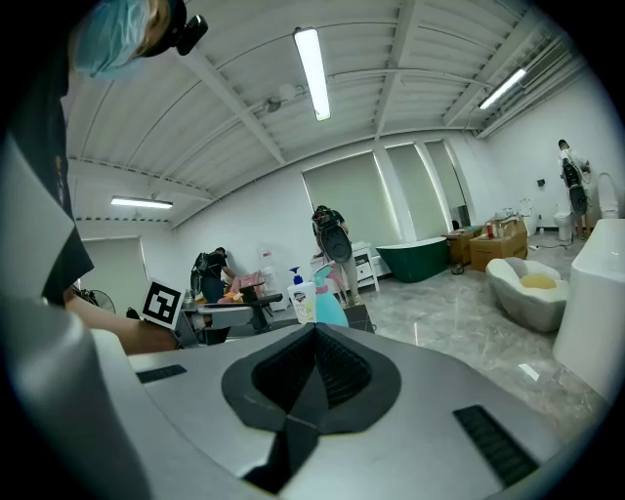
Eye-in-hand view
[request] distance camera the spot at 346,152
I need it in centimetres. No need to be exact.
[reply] 264 cm
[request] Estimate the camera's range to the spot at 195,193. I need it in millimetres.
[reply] 2433 mm
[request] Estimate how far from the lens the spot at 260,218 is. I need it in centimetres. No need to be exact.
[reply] 295 cm
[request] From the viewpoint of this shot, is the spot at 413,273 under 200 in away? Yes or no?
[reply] Yes
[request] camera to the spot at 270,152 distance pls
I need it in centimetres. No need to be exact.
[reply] 237 cm
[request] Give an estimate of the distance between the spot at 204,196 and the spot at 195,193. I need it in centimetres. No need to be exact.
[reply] 24 cm
